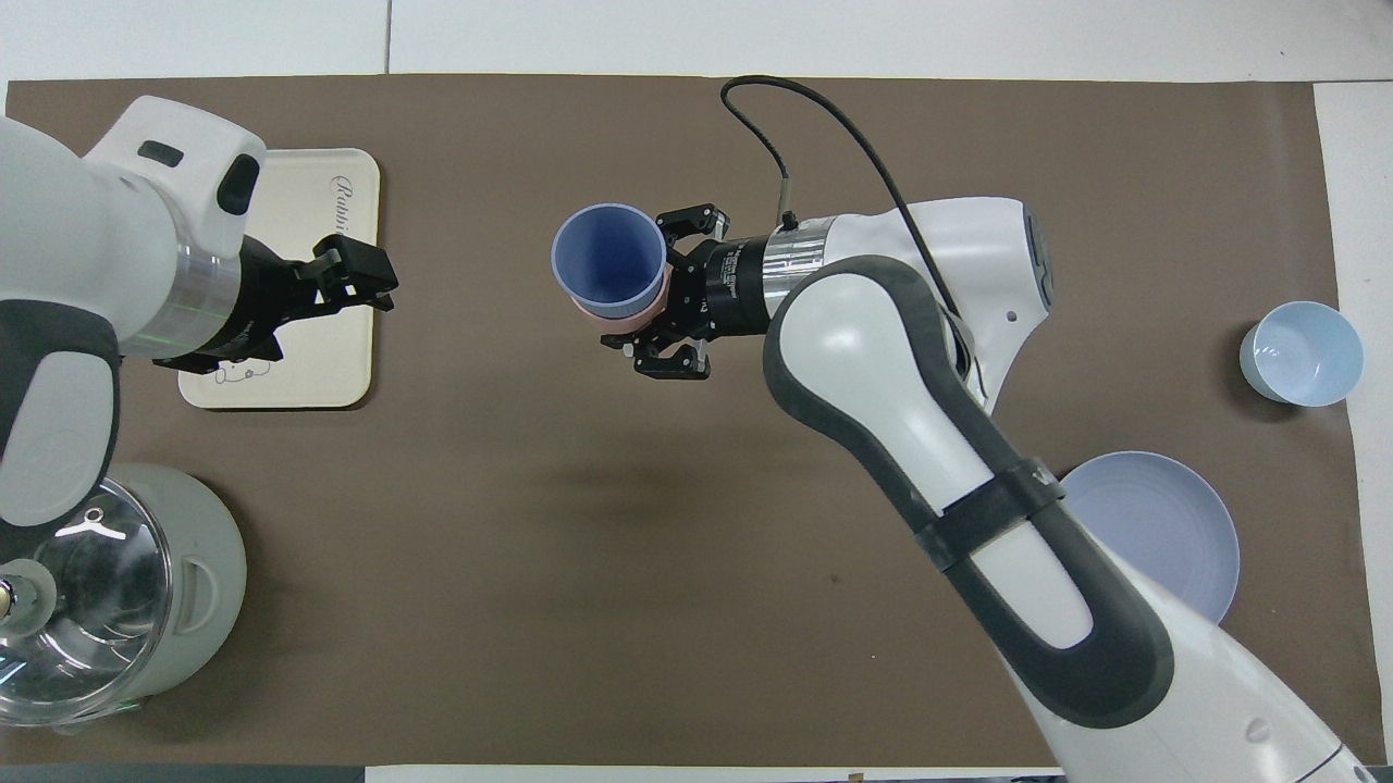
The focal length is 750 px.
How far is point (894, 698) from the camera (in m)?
0.82
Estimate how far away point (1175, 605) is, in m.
0.33
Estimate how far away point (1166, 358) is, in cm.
86.0
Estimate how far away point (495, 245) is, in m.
0.88
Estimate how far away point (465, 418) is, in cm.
85.3
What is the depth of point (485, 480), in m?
0.85
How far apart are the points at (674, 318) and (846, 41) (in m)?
0.53
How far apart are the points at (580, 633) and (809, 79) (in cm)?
70.1
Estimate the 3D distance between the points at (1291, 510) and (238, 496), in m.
1.19
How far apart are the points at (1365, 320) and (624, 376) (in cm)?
86.4
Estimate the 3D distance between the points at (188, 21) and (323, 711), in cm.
84.3
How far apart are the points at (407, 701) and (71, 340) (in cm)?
64.2
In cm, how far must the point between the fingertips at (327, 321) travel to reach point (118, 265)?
26.0
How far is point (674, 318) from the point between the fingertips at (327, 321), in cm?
26.2
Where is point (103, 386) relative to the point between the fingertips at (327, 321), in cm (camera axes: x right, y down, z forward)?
3.6, 5.1, -25.6
